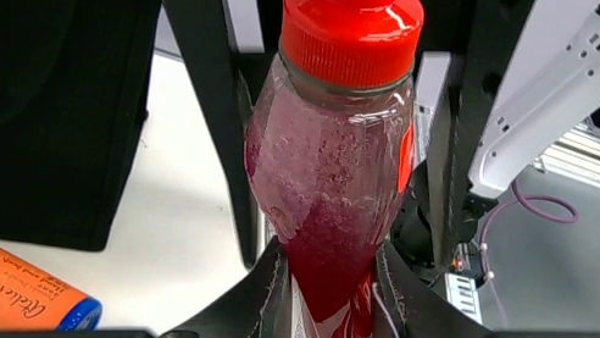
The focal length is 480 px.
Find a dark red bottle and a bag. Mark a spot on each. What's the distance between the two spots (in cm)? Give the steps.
Dark red bottle: pixel (329, 132), depth ≈ 8.7 cm
Bag: pixel (55, 0), depth ≈ 30.9 cm
Gap across the image ≈ 21.8 cm
Depth gap = 30.9 - 8.7 = 22.2 cm
Distance = √(gap across the image² + depth gap²) = √(21.8² + 22.2²) = 31.1 cm
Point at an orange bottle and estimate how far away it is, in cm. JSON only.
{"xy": [1, 293], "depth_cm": 36.2}
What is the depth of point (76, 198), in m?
0.426
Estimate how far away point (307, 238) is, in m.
0.105
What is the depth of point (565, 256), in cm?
71.4
